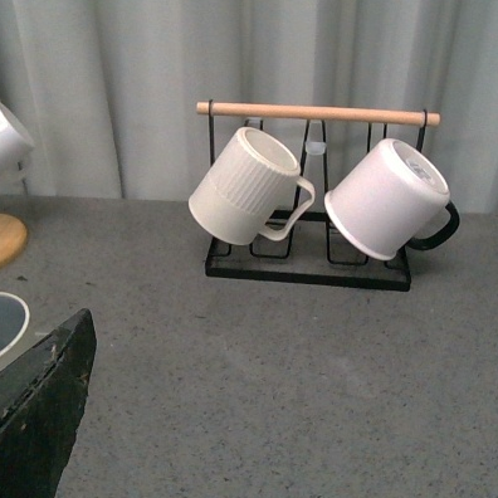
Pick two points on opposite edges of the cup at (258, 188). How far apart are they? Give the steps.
Real span ~ 11.4 cm
Opposite edges: (223, 239), (287, 149)
Apparent span = sqrt((287 - 223)**2 + (239 - 149)**2) = 110 px
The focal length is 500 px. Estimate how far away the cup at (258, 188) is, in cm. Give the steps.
Distance from the camera = focal length * real span / apparent span = 500 * 11.4 / 110 = 51.8 cm
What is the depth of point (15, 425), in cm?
7.1
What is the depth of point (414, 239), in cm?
52.3
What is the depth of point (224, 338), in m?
0.480
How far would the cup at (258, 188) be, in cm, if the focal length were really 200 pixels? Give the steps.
Distance from the camera = focal length * real span / apparent span = 200 * 11.4 / 110 = 20.7 cm
